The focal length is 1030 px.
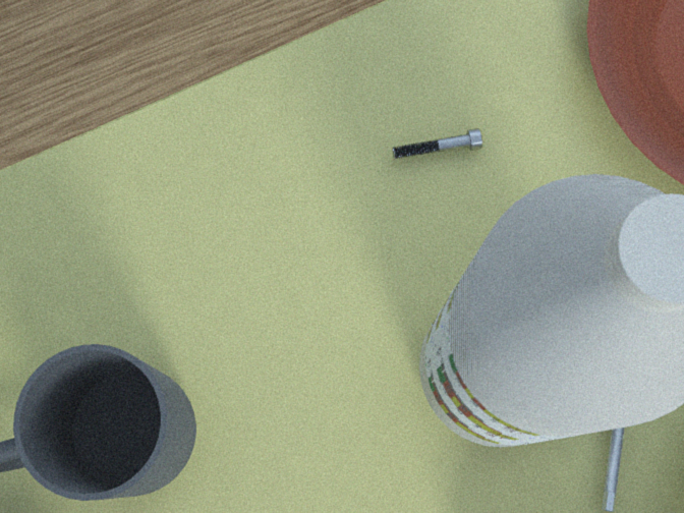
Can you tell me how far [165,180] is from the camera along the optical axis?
1.987 ft

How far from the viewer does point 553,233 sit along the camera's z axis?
0.328m

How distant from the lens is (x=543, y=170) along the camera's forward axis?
0.608 m

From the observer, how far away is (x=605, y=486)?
0.562 m

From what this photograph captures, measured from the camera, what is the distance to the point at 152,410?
0.574 metres

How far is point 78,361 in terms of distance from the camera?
506 millimetres

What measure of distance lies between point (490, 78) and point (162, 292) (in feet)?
0.761

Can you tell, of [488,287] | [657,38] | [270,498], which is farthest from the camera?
[657,38]

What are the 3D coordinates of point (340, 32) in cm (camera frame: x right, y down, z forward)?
(-0.1, -13.6, 62.6)

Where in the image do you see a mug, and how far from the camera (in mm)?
(96, 426), 571 mm

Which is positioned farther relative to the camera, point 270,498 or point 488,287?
point 270,498

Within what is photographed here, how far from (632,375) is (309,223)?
0.995 ft

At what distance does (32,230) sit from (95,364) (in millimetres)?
113

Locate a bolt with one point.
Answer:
[441,145]

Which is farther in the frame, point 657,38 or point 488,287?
point 657,38

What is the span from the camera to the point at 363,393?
580 mm

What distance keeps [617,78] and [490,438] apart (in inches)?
9.00

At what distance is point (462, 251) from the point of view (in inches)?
23.53

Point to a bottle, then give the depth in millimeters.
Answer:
(581, 315), 312 millimeters

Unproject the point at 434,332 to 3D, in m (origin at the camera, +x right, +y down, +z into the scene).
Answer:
(0.045, 0.037, 0.503)
